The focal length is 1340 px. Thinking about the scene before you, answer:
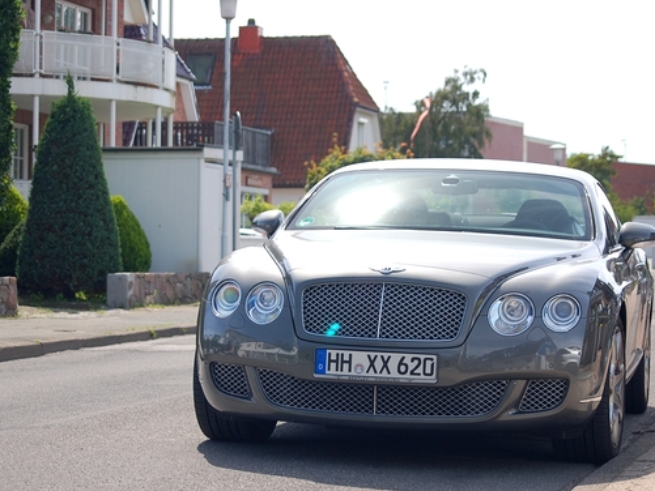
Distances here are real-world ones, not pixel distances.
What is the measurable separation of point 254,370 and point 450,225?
68.1 inches

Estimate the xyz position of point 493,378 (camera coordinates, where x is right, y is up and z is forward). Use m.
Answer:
(0.78, -0.63, 6.30)

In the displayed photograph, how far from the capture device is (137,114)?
110ft

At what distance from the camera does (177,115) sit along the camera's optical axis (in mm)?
46613

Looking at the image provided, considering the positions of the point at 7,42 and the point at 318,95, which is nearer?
the point at 7,42

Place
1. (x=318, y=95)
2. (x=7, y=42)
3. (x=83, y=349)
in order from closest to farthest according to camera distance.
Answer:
(x=83, y=349), (x=7, y=42), (x=318, y=95)

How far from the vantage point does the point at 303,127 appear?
5536 cm

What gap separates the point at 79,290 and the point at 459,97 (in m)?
54.4

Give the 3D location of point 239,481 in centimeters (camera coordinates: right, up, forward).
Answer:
(-40, -108, 611)

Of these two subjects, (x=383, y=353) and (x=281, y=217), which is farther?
(x=281, y=217)

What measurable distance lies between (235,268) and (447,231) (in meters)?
1.36

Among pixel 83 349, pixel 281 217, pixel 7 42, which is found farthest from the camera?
pixel 7 42

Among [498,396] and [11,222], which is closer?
[498,396]

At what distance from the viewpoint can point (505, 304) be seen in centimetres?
639

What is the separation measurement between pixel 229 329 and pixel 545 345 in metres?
1.56

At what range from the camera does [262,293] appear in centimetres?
667

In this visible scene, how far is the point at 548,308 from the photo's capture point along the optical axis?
641 cm

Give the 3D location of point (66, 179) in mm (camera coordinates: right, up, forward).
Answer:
(-4058, 1024, 20793)

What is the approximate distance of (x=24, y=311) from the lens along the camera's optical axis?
18.7 meters

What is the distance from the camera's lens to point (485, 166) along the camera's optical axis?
8371mm

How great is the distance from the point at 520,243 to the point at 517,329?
1030mm

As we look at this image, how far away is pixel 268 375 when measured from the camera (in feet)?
21.7

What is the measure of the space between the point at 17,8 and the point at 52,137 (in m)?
2.48
